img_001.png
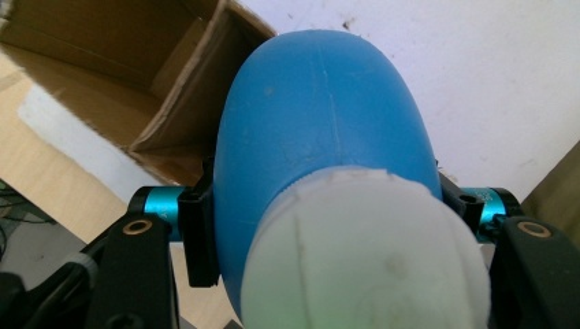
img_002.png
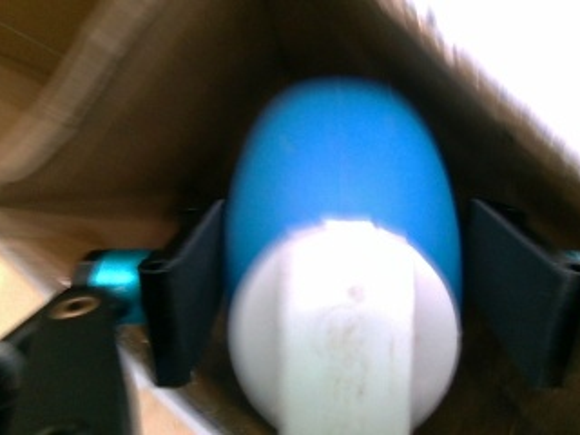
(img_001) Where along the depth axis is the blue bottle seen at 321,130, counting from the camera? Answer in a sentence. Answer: That's 8.5cm.
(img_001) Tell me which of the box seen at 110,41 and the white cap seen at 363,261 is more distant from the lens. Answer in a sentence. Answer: My answer is the box.
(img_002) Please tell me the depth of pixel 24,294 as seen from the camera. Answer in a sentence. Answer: That's 28.9cm.
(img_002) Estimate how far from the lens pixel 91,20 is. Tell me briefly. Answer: 21.1cm from the camera.
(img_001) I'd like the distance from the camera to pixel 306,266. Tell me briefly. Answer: Roughly 6.0cm from the viewpoint.
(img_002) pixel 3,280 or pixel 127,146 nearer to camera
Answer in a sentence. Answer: Pixel 127,146 is closer.
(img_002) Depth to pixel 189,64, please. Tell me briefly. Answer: About 11.6cm from the camera.
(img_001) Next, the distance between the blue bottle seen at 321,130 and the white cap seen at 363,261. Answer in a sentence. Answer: I get 3.9cm.
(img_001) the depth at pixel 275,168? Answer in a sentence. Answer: It's 8.4cm away.
